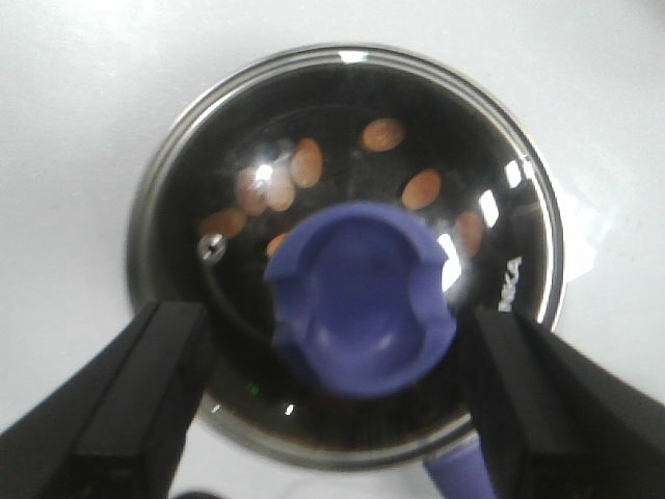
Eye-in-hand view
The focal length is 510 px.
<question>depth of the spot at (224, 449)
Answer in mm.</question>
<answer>Approximately 299 mm.</answer>
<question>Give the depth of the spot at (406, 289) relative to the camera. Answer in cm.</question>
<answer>The depth is 15.9 cm.</answer>
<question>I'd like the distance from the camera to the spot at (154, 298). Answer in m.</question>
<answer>About 0.205 m.</answer>
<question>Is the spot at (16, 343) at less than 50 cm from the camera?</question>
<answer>Yes</answer>
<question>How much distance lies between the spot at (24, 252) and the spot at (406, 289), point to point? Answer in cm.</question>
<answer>I get 22.6 cm.</answer>
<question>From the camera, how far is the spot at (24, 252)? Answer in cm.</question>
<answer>Roughly 28.0 cm.</answer>
